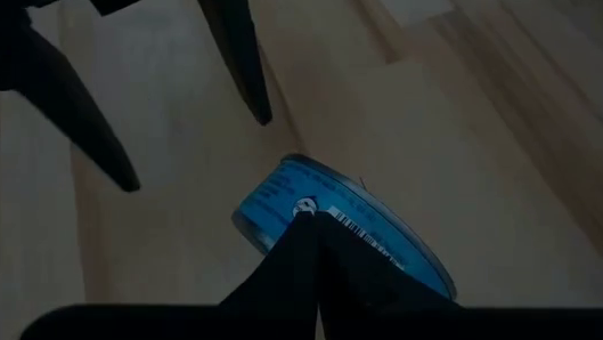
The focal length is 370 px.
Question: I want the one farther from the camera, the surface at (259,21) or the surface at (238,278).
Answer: Probably the surface at (259,21).

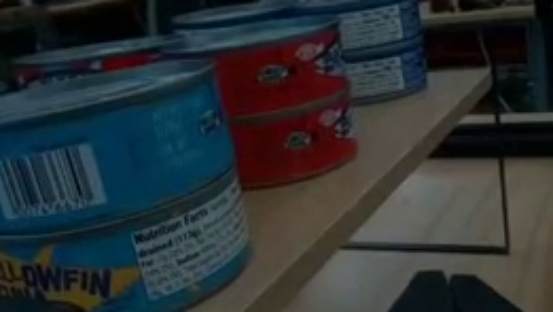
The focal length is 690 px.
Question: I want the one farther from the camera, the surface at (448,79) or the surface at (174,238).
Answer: Probably the surface at (448,79).

